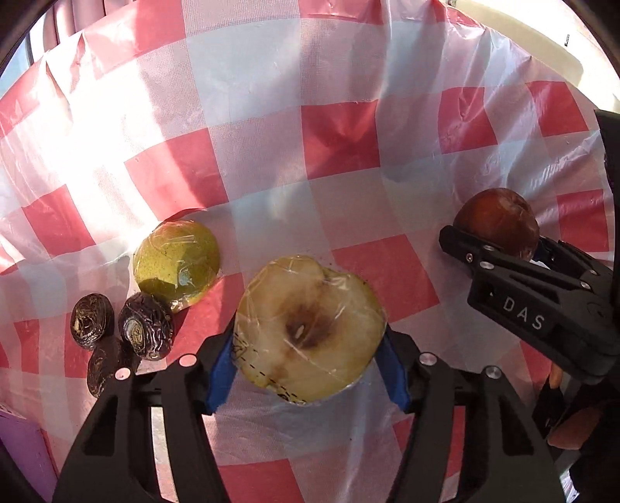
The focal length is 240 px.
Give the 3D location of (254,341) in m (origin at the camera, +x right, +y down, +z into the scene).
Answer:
(-0.022, 0.035, 0.090)

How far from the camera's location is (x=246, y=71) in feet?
0.301

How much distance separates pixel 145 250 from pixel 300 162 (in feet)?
0.373

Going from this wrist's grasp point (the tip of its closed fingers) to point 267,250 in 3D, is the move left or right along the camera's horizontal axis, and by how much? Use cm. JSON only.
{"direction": "left", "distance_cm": 2.7}

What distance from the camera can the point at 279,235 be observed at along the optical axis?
159 mm

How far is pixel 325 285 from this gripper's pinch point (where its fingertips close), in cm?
4.1

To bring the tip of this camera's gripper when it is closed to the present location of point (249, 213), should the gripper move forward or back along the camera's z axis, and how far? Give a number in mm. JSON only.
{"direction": "forward", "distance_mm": 29}

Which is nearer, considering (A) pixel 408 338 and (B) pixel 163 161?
(A) pixel 408 338

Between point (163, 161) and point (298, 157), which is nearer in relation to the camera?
point (163, 161)

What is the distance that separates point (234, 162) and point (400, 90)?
0.116m

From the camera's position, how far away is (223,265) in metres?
0.148

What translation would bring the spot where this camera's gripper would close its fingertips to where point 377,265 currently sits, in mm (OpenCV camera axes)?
(44, -28, 20)

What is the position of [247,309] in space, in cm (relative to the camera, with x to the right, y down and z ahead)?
(-2.7, 2.4, 9.9)

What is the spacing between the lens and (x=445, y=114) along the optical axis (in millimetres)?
132

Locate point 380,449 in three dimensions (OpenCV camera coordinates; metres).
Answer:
(0.038, 0.105, 0.093)

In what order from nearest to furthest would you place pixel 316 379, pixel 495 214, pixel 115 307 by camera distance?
pixel 316 379, pixel 495 214, pixel 115 307

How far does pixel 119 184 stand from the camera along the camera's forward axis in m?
0.106

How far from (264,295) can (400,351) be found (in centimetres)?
6.0

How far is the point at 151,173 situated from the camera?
113mm

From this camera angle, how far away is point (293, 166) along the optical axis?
0.491ft

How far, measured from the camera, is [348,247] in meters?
0.157

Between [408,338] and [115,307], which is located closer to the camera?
[408,338]

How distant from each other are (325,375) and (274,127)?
0.130 m

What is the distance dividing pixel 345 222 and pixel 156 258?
12.5cm

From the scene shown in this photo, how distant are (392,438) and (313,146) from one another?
0.181 m

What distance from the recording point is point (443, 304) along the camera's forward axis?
0.136 m

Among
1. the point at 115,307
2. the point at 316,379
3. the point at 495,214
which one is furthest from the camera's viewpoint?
the point at 115,307
